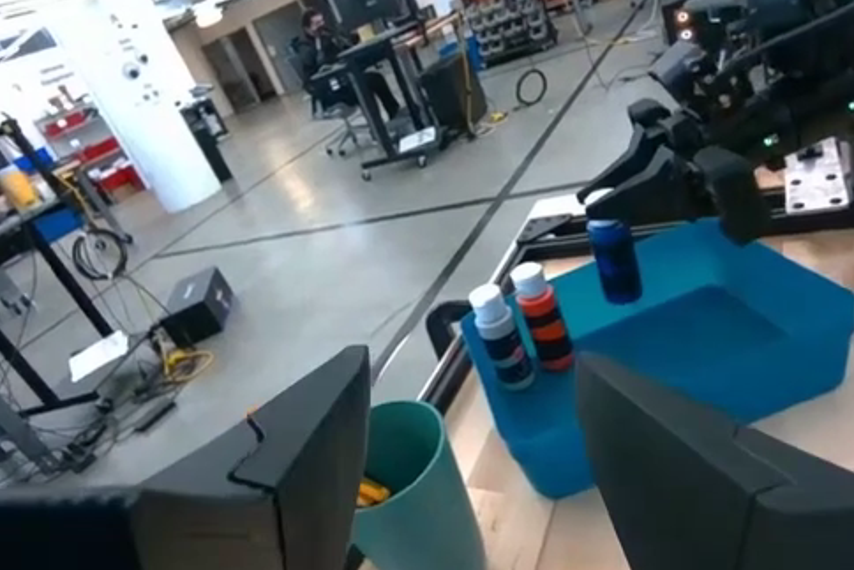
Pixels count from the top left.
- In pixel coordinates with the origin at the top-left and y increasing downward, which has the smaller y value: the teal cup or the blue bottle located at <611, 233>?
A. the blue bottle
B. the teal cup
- A. the blue bottle
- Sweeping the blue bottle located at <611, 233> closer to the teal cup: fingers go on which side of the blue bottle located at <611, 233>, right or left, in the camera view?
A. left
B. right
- B. right
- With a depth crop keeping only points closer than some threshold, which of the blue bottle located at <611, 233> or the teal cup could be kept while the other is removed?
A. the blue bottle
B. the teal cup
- B. the teal cup
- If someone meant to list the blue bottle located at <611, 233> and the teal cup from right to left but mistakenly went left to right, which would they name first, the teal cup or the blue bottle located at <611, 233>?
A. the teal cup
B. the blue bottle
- A. the teal cup
